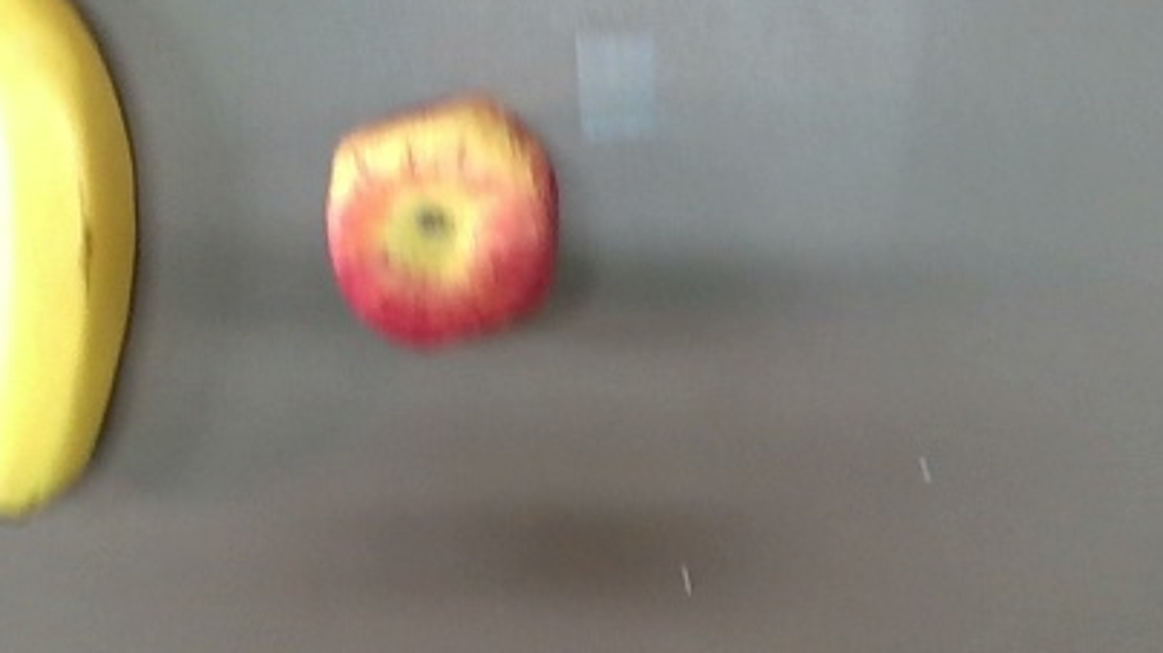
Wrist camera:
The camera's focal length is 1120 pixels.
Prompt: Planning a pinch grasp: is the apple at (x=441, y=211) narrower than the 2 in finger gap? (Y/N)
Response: N

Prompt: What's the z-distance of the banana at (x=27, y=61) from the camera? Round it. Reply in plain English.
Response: It's roughly 13 in from the lens.

